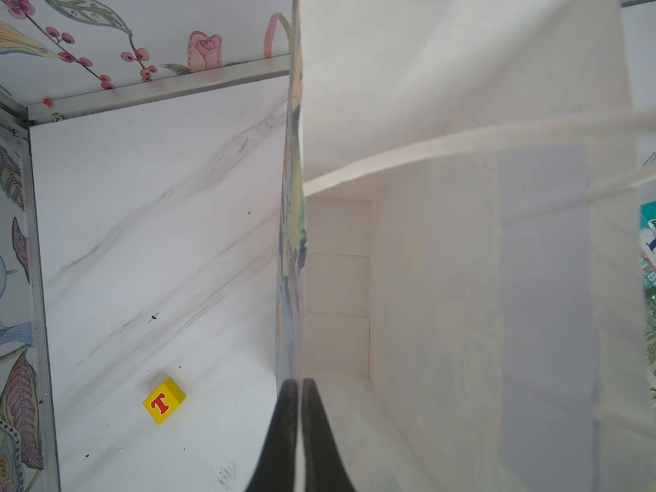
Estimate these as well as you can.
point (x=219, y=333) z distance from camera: 13 in
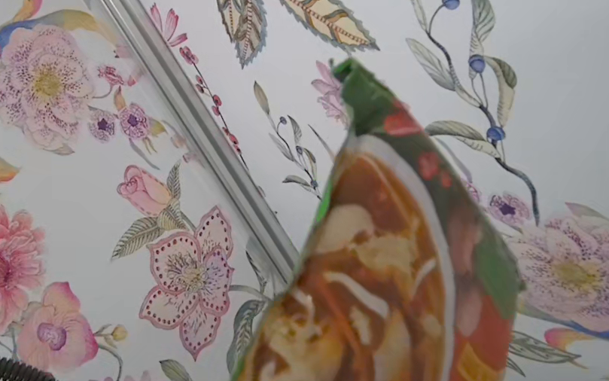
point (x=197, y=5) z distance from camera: 21 in
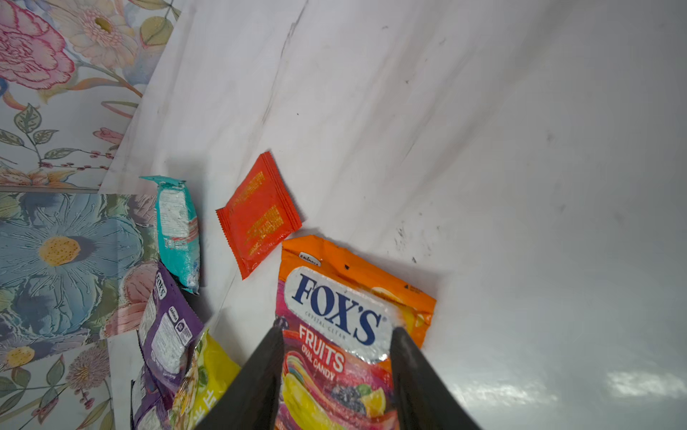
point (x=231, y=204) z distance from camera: 11 in
